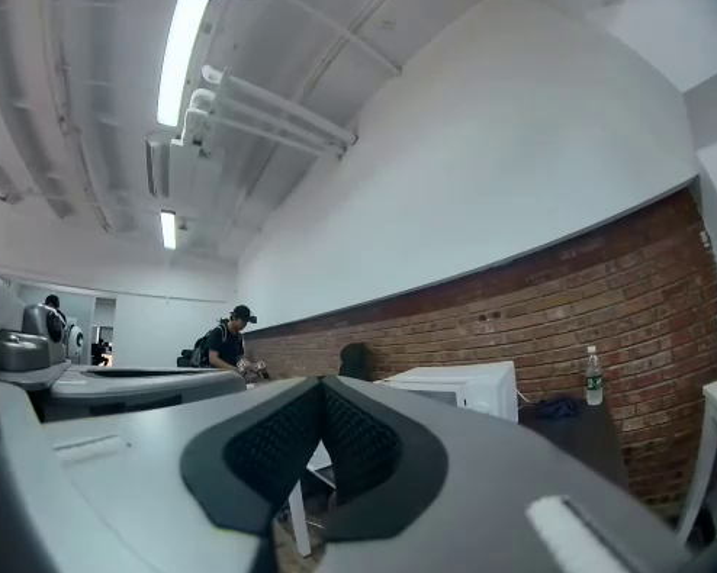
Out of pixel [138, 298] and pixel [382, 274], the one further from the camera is pixel [138, 298].
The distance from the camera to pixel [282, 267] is 2.5m.
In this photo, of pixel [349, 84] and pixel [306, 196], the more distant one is pixel [306, 196].
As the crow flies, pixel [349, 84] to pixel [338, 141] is 0.5m.
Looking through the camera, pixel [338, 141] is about 1.7m away.
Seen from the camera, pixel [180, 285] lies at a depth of 3.5m.
